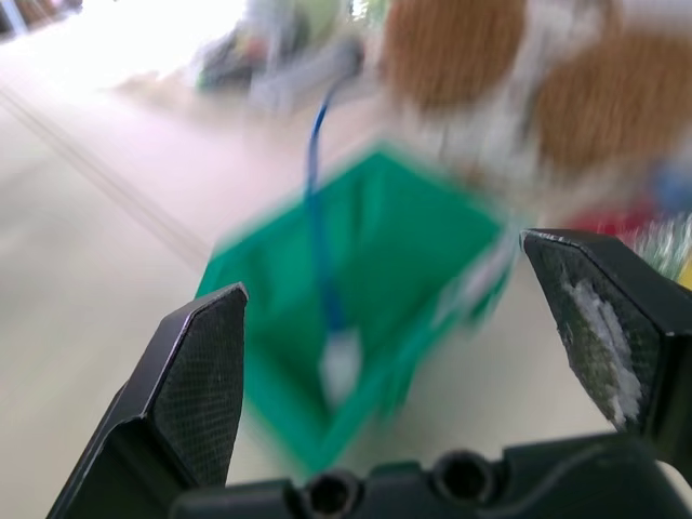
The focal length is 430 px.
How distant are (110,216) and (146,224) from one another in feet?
0.121

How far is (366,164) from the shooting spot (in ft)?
0.846

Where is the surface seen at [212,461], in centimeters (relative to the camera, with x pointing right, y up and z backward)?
(-2.2, -3.4, -7.2)

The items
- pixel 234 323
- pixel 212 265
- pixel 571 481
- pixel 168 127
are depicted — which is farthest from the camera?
pixel 168 127

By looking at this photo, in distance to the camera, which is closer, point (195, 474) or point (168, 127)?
point (195, 474)

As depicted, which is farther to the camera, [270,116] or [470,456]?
[270,116]

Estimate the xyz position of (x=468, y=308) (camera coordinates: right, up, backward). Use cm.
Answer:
(6.7, -2.6, -22.3)

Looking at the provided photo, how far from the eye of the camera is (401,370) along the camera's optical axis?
0.671 feet

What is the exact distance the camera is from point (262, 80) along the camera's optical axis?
0.462 meters

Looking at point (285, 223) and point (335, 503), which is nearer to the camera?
point (335, 503)

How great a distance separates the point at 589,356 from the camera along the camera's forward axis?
7.7cm

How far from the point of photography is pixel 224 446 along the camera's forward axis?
0.254 ft

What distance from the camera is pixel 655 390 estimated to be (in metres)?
0.061

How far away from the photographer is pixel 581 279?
7.7 centimetres

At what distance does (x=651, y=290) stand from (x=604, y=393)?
0.020m

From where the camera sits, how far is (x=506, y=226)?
21.8cm

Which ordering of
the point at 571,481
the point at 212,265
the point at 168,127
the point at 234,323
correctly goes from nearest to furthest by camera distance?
the point at 571,481
the point at 234,323
the point at 212,265
the point at 168,127

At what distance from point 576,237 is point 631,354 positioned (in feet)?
0.084

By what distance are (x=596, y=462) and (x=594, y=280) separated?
0.034 meters

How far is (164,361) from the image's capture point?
67 millimetres

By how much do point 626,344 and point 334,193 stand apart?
0.199 metres

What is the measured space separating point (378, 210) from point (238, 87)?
28.7 centimetres

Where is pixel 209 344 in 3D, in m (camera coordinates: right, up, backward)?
(-0.025, -0.016, -0.080)
